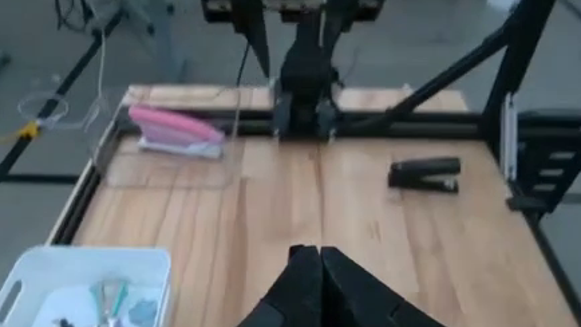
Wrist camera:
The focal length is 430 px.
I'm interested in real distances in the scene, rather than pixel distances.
Operator: What's the spatial distance between pixel (327, 98) and pixel (542, 59)? Round it. Tell me briefly.
Robot: Going straight from pixel (327, 98) to pixel (542, 59) covers 270 centimetres.
Operator: How much is the distance from pixel (568, 47) to pixel (382, 306)? Round it. Tell me briefly.
Robot: The distance from pixel (568, 47) to pixel (382, 306) is 369 centimetres.
Operator: Pixel (568, 47) is how far from the camera? Round it. Tell me briefly.
Robot: Pixel (568, 47) lies at roughly 311 centimetres from the camera.
Operator: If I'm looking through this camera, how far away is pixel (481, 55)? Round it. Tell me briefly.
Robot: Pixel (481, 55) appears at a camera distance of 75 centimetres.
Operator: Looking at this photo, what's the depth of pixel (327, 98)? Round it. Use a full sentence.
Robot: From where the picture was taken, pixel (327, 98) is about 87 centimetres away.
Operator: Estimate depth: pixel (382, 306). Round it. Use a full sentence.
Robot: Relative to the camera, pixel (382, 306) sits at a depth of 7 centimetres.
Operator: How long would a straight line from pixel (545, 267) to pixel (481, 55) be? Round it. Tell me briefly.
Robot: From pixel (545, 267) to pixel (481, 55) it is 36 centimetres.
Operator: Which sits further from the lens, pixel (542, 59) or pixel (545, 267)? Use a full sentence.
Robot: Comparing pixel (542, 59) and pixel (545, 267), the more distant object is pixel (542, 59).
